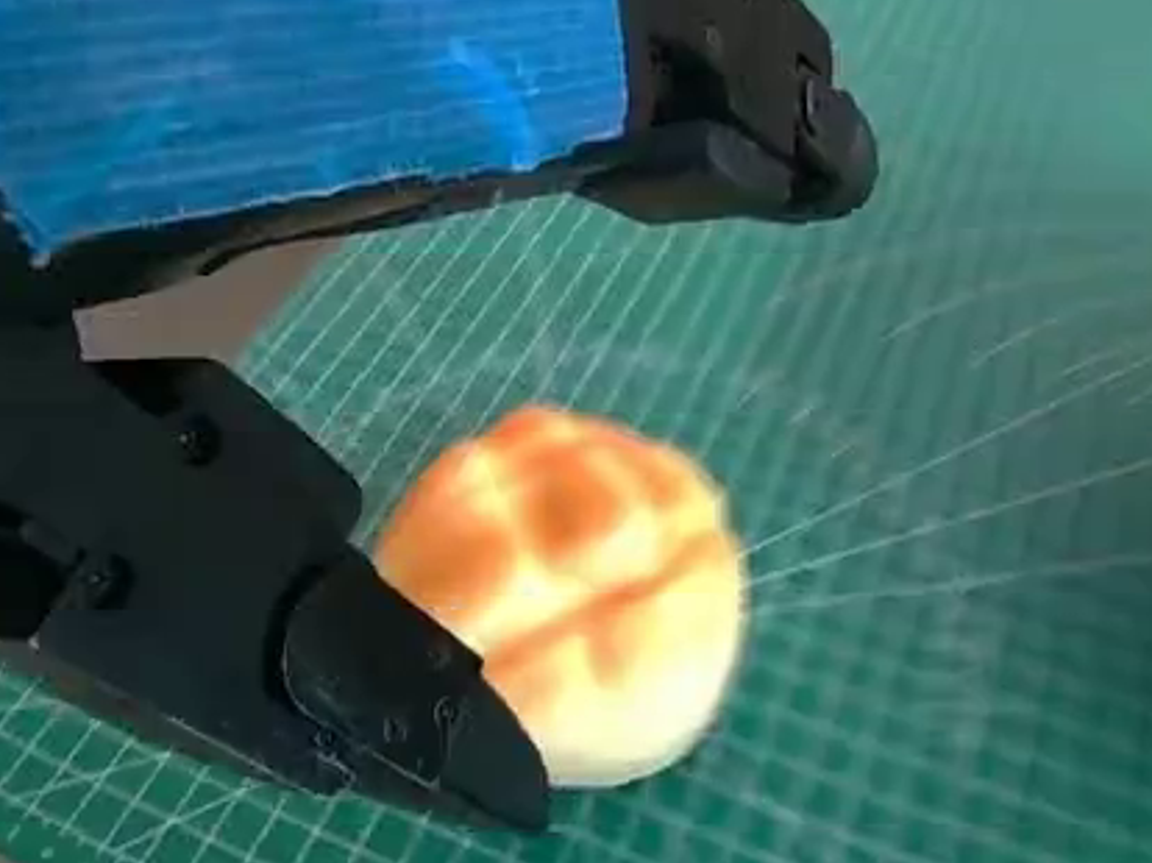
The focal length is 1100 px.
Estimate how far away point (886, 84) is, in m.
0.395
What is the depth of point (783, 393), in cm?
29.5
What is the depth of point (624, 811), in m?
0.219
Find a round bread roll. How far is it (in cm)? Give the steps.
Position in the image: (563, 538)
Edge pixels: (476, 441), (707, 723)
Span in the image = √((707 - 476)² + (723 - 441)²) = 365 px
Actual span ≈ 7.0 cm
Depth = focal length · actual span / span in the image = 1100 · 7.0 / 365 = 21.1 cm
